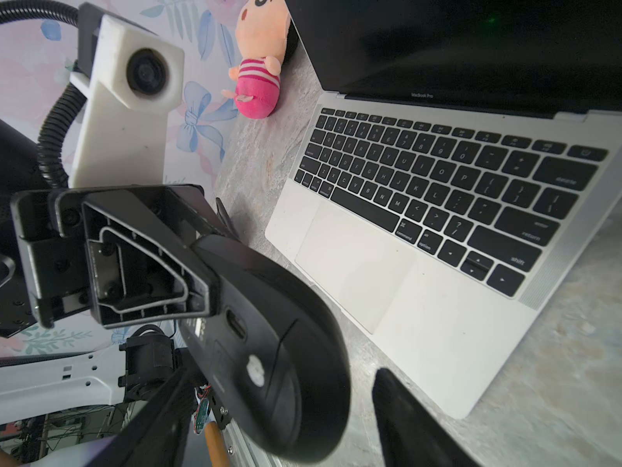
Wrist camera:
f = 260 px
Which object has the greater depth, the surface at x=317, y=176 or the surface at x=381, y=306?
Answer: the surface at x=317, y=176
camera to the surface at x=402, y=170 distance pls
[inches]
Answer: 10.7 inches
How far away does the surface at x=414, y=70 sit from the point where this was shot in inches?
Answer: 9.8 inches
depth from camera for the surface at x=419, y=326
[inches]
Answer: 9.4 inches
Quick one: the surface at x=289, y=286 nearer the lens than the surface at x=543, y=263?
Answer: yep
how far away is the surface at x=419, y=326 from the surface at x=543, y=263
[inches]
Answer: 3.8 inches
